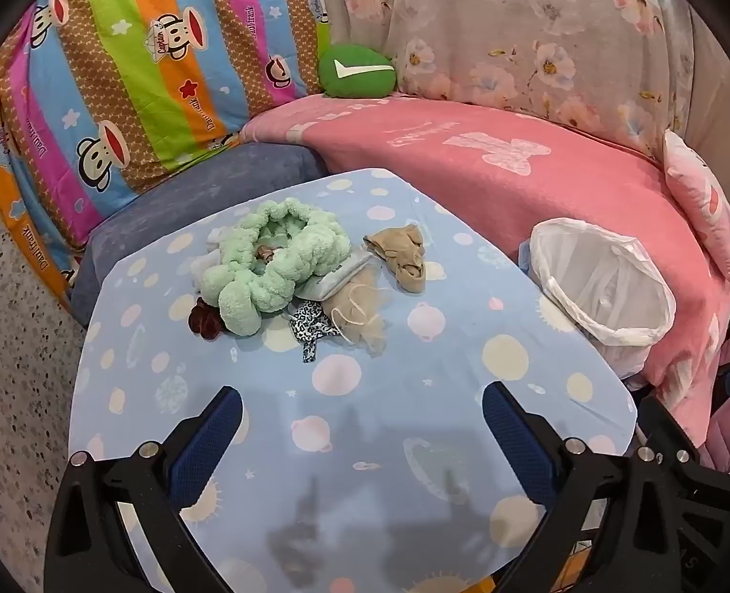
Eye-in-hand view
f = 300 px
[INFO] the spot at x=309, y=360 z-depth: 0.29 metres
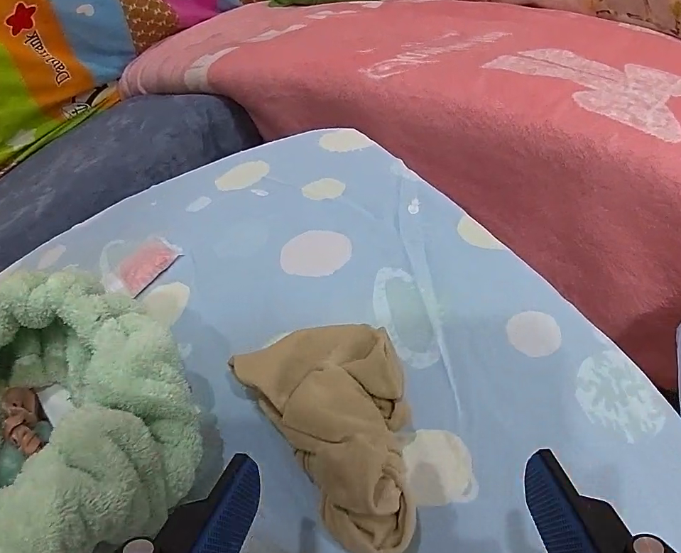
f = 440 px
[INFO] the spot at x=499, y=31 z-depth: 0.56 metres
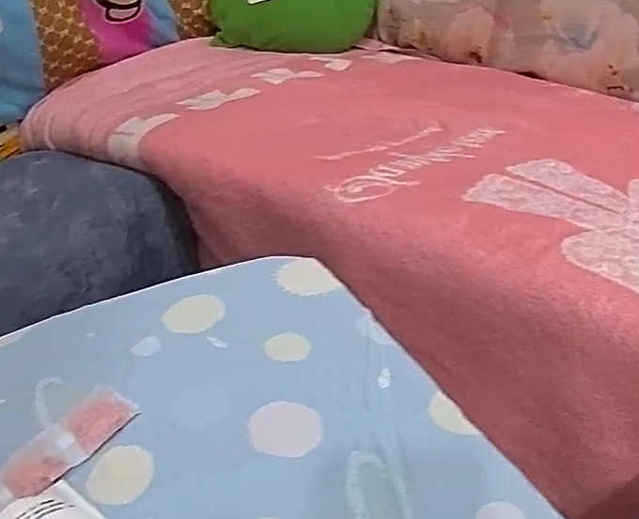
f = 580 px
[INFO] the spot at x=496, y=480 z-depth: 0.30 metres
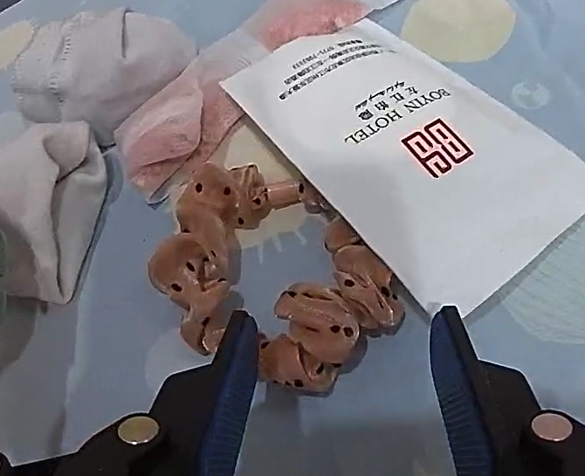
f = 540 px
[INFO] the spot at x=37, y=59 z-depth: 0.19 metres
